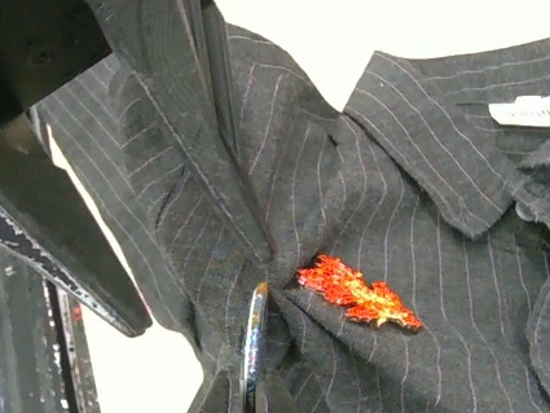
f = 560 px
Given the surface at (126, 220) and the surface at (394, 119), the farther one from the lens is the surface at (126, 220).
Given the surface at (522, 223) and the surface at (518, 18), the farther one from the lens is the surface at (518, 18).
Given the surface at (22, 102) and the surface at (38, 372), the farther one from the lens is the surface at (38, 372).
